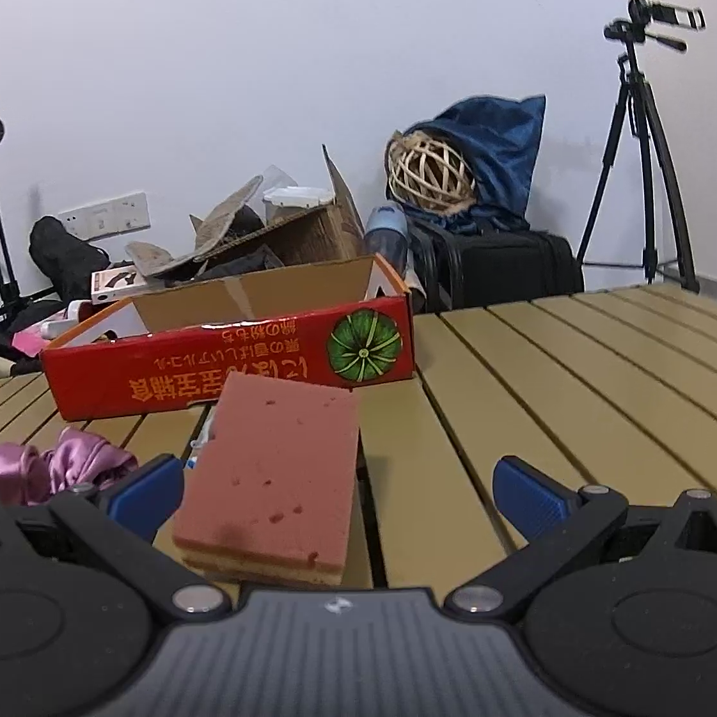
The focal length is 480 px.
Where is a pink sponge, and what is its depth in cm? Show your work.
Position in the image: (275, 480)
Endpoints: (193, 467), (356, 490)
Size in the image = sqrt((356 - 193)^2 + (490 - 467)^2) = 165 px
Physical size: about 7.2 cm
Distance from the camera = focal length * physical size / size in the image = 480 * 7.2 / 165 = 20.9 cm
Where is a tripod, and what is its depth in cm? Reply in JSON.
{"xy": [646, 157], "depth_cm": 81.9}
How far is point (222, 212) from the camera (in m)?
0.800
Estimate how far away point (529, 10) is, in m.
0.959
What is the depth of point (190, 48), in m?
0.962
